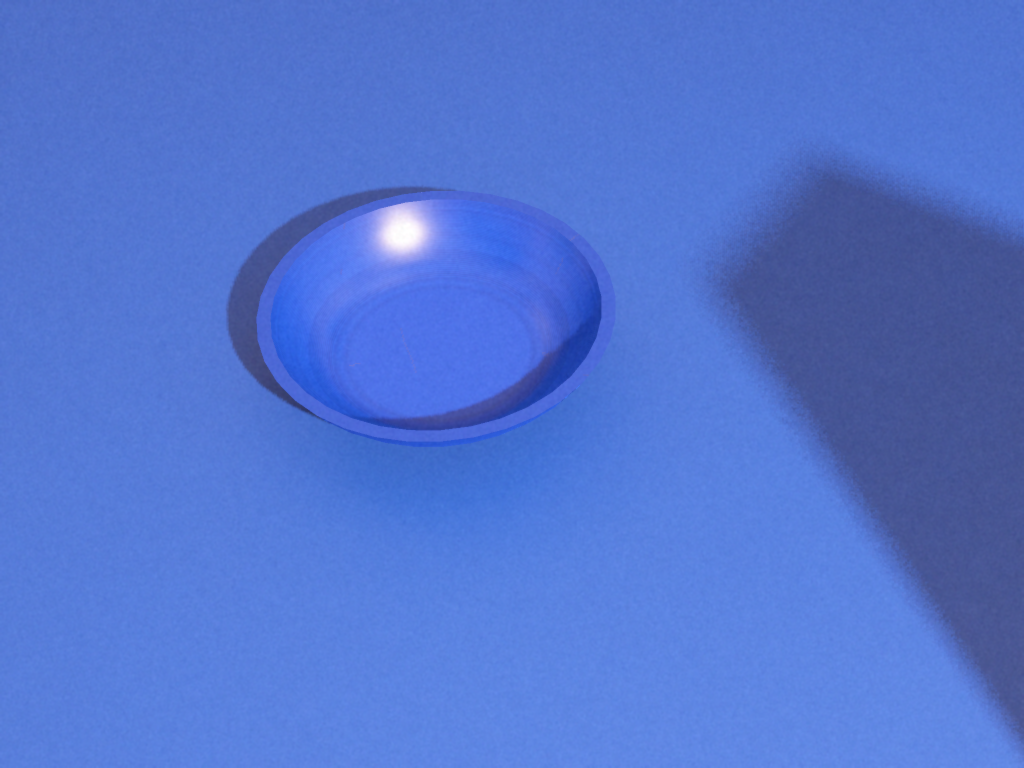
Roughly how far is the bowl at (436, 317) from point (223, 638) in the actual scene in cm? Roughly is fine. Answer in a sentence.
Point (223, 638) lies at a distance from the bowl at (436, 317) of about 9 centimetres.
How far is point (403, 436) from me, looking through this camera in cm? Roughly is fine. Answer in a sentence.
Relative to the camera, point (403, 436) sits at a depth of 34 centimetres.
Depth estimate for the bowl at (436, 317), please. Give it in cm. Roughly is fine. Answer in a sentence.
The depth of the bowl at (436, 317) is 38 centimetres.
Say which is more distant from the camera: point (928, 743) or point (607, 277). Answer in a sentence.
Between point (928, 743) and point (607, 277), the more distant from the lens is point (607, 277).
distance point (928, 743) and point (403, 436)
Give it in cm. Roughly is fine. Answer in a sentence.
Going straight from point (928, 743) to point (403, 436) covers 12 centimetres.
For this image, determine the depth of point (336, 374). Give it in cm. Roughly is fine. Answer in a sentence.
The image puts point (336, 374) at a depth of 37 centimetres.
